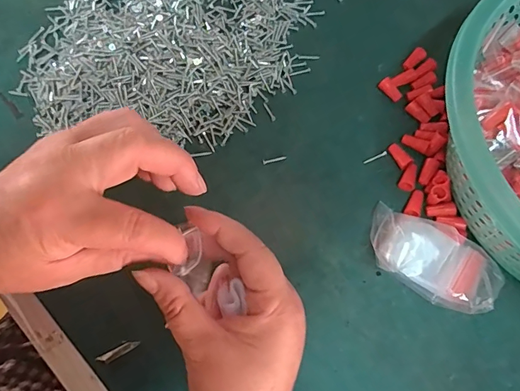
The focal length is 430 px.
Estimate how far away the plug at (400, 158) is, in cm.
36.1
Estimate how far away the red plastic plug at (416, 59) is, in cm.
40.0
